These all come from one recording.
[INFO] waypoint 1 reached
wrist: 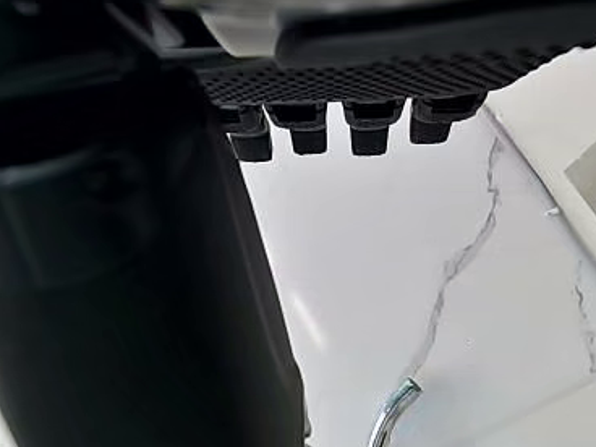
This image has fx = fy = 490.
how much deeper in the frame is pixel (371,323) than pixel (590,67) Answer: 22.5cm
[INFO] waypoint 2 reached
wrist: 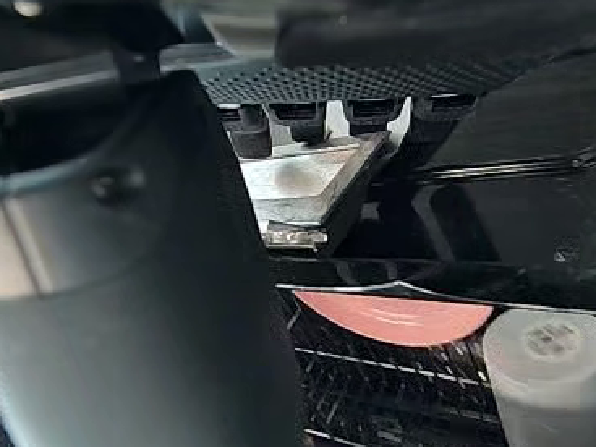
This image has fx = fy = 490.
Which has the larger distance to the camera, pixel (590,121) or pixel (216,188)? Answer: pixel (590,121)
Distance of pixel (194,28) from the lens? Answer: 5.7cm
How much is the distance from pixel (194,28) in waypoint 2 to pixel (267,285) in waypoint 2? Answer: 3.4cm
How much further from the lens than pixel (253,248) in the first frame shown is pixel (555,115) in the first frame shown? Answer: 28.5cm
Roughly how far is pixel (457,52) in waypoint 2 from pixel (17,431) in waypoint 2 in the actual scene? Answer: 7.1cm
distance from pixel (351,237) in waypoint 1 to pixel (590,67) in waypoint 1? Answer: 28.3cm
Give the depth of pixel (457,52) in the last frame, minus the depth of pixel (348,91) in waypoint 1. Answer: -2.1cm
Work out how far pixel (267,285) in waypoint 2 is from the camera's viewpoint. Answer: 7.0cm
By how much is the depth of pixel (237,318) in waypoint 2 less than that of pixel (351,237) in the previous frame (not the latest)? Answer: 45.0cm
